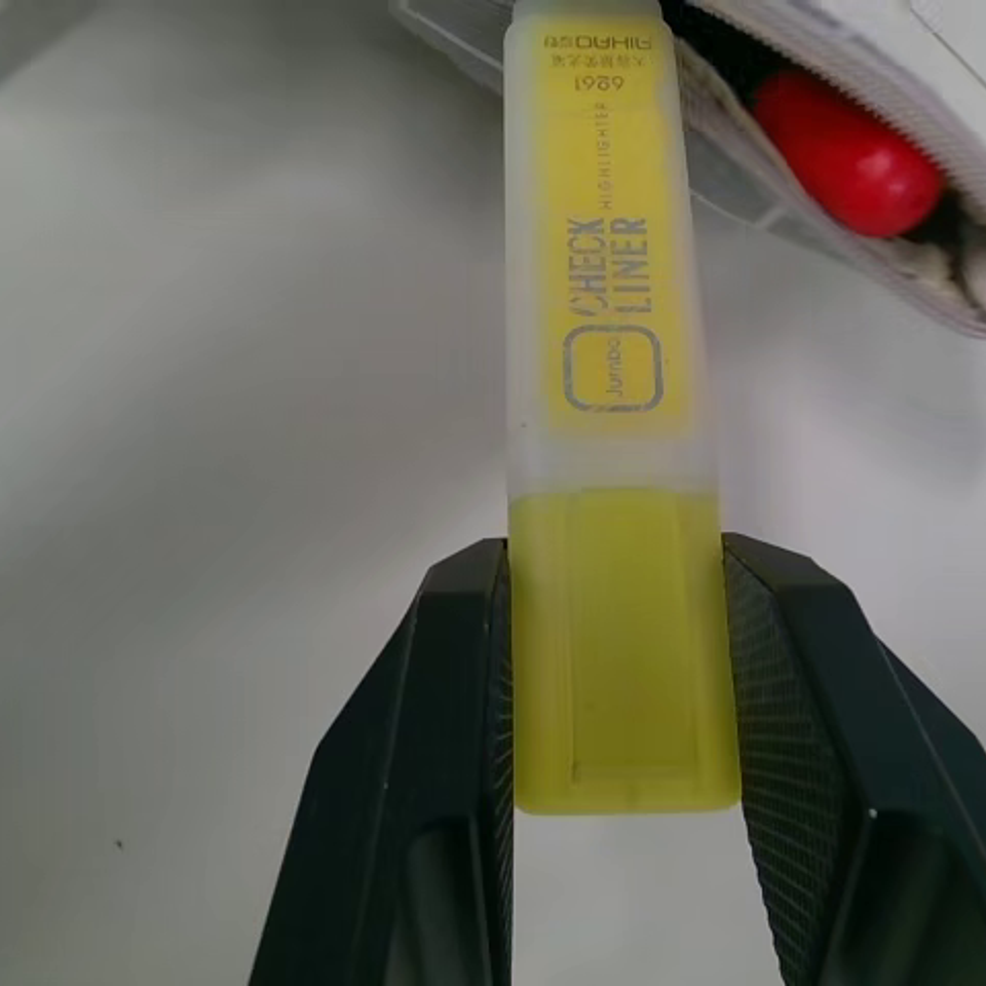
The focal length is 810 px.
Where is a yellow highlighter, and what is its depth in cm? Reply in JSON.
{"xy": [623, 719], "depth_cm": 8.5}
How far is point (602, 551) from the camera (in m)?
0.090
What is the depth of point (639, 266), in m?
0.102
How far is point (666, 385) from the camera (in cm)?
9.7
